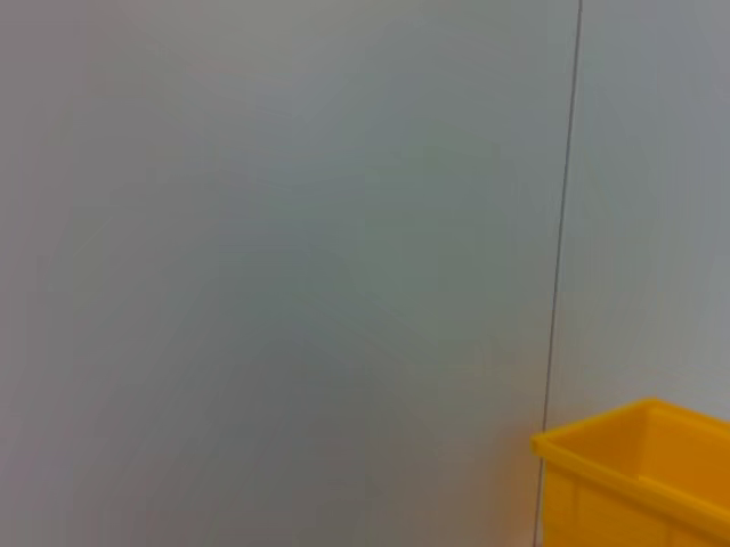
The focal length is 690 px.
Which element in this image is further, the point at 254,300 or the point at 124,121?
the point at 254,300

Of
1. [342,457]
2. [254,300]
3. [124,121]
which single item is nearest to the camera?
[124,121]

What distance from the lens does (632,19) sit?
0.507 m

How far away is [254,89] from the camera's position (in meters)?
0.330

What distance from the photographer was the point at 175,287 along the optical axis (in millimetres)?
327

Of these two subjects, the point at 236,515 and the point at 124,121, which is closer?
the point at 124,121

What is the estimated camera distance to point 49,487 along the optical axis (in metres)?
0.311

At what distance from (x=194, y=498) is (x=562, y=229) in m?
0.306

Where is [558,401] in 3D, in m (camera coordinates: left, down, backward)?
(-0.152, 0.095, -0.529)

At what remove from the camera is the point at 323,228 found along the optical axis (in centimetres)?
36.9

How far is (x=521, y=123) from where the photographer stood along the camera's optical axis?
449 mm

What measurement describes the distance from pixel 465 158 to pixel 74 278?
0.772 ft

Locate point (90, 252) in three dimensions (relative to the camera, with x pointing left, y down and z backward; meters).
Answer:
(0.115, -0.011, -0.302)

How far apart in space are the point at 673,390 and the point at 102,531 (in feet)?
1.686

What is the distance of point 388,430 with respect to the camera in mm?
426

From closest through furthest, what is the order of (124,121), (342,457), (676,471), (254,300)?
(124,121), (254,300), (342,457), (676,471)

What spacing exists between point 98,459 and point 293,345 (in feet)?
0.358

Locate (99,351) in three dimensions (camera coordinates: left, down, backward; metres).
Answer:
(0.115, 0.033, -0.313)

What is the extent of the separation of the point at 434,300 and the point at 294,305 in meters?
0.101

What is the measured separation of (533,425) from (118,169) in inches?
13.87

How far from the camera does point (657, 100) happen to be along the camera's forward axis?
1.788 ft

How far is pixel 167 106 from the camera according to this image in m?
0.309
